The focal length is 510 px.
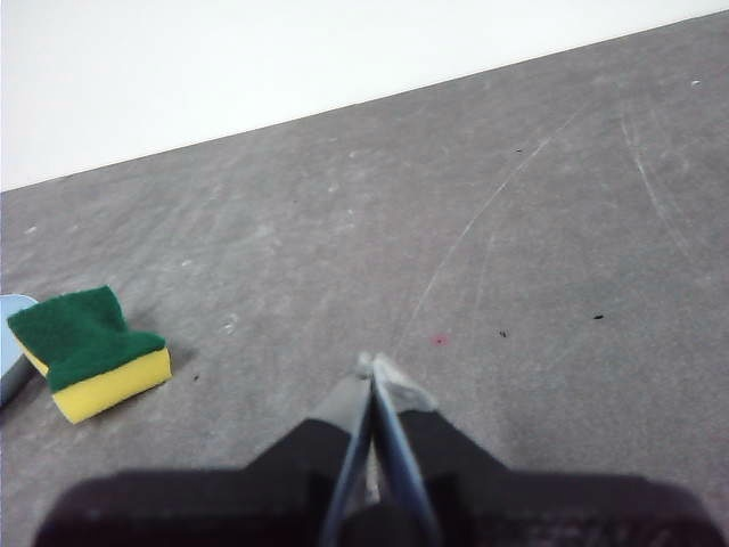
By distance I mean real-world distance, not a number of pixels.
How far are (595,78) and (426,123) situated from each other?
0.632ft

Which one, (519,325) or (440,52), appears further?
(440,52)

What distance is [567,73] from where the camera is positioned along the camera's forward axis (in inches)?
24.08

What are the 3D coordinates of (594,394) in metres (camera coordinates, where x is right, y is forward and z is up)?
(0.105, 0.245, -0.058)

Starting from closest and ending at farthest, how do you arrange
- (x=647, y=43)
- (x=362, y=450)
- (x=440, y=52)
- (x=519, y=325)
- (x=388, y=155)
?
(x=362, y=450), (x=519, y=325), (x=388, y=155), (x=647, y=43), (x=440, y=52)

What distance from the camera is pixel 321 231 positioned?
449mm

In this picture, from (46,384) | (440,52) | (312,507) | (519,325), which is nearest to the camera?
(312,507)

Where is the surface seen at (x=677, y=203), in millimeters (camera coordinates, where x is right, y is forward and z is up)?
(205, 350, 46)

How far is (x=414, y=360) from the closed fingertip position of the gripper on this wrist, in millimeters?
165

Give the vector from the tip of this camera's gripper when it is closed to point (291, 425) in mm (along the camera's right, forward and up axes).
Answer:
(-45, 145, -58)

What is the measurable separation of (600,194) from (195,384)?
0.32 m

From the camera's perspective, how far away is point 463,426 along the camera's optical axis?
0.25m

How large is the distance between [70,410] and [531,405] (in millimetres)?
258

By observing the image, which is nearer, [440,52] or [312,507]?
[312,507]

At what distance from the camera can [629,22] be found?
0.67 meters

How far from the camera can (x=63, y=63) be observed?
28.21 inches

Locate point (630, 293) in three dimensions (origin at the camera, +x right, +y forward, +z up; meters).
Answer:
(0.146, 0.292, -0.012)

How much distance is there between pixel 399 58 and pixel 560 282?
1.631ft

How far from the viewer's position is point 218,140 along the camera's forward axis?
760 mm

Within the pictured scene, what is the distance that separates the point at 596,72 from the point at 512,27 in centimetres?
14.9

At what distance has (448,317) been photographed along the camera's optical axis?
0.32 meters

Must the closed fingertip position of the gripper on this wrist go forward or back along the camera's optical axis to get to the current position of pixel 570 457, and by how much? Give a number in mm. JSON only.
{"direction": "forward", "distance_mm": 89}

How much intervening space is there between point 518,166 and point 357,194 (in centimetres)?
15.0

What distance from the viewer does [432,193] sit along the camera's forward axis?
0.45 m

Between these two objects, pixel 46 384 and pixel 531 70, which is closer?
pixel 46 384

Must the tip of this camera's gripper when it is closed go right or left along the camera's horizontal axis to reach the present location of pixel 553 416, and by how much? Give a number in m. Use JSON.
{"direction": "right", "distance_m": 0.084}

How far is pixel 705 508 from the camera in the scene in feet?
0.63
